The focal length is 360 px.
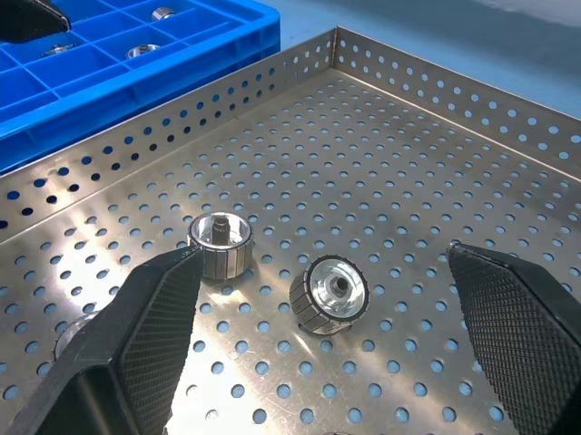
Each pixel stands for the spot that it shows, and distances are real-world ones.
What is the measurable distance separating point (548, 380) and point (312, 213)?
0.210m

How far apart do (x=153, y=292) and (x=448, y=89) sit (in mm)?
343

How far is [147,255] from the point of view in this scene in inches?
9.44

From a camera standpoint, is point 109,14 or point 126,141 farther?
point 109,14

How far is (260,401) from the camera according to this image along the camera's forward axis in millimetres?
182

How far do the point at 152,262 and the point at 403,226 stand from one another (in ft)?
0.710

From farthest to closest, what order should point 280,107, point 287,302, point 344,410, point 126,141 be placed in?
1. point 280,107
2. point 126,141
3. point 287,302
4. point 344,410

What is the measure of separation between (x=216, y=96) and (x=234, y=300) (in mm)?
188

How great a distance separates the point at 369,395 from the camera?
18.6cm

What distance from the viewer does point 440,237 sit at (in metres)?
0.258

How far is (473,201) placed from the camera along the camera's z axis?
282 mm

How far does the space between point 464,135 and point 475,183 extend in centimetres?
6.5

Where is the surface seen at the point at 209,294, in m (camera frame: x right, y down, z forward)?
(-0.048, 0.047, 0.221)

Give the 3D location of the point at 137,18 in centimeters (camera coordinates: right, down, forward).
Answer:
(-16.2, -21.9, 38.2)

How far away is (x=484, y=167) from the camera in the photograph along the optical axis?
1.009ft

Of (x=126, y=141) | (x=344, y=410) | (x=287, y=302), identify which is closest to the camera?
(x=344, y=410)

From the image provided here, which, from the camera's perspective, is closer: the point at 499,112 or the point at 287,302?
the point at 287,302

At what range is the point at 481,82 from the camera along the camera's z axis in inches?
12.15

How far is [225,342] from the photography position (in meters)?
0.202

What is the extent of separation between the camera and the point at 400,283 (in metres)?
0.231

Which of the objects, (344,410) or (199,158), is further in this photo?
(199,158)

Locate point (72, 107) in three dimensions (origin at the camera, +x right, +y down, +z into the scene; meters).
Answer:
(-0.149, -0.078, 0.245)

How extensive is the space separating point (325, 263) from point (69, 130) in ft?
0.672
